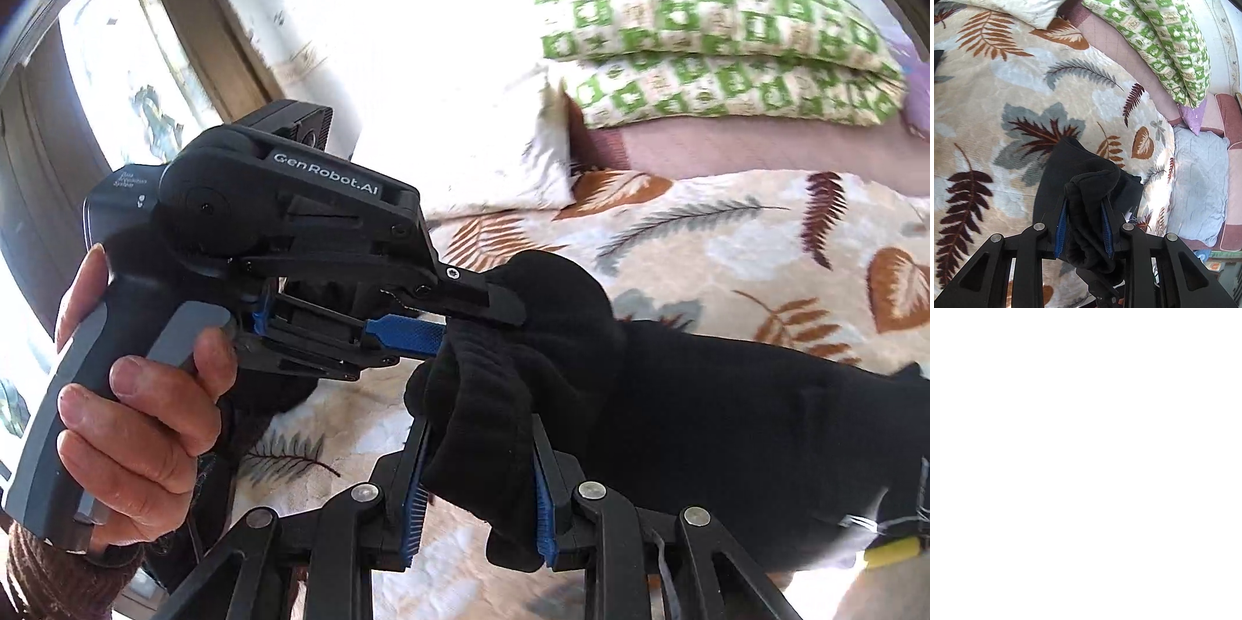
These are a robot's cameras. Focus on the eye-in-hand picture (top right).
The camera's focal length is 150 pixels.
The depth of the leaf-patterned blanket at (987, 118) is 158 mm.
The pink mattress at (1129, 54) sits 371 mm from the camera.
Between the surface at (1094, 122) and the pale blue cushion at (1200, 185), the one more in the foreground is the surface at (1094, 122).
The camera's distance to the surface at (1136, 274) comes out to 42 mm.
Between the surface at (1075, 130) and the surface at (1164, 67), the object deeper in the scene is the surface at (1164, 67).
